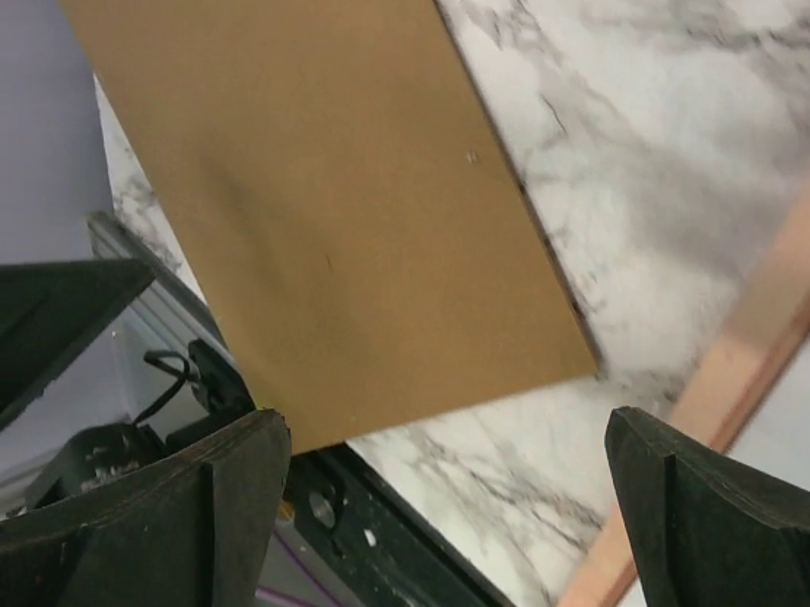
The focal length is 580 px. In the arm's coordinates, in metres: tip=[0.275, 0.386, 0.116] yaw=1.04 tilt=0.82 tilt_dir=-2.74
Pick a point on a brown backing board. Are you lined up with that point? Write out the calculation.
Brown backing board: pixel (315, 145)
Going straight down, the gripper lands at: (623, 315)
Offset right in the image ≈ -0.176 m
Offset up in the image ≈ 0.055 m
Image right, in the arm's axes = (cos(yaw), sin(yaw)) = (cos(1.04), sin(1.04)) = (0.506, 0.862)
Image up, in the arm's axes = (-sin(yaw), cos(yaw)) = (-0.862, 0.506)
Move = offset right × image right + offset up × image up = -0.176 × (0.506, 0.862) + 0.055 × (-0.862, 0.506) = (-0.136, -0.124) m
New position = tip + move = (0.275, 0.386) + (-0.136, -0.124) = (0.139, 0.262) m
Distance to move = √((-0.136)² + (-0.124)²) = 0.184 m
Lined up (within 0.02 m)? 0.184 ≥ 0.02, so no
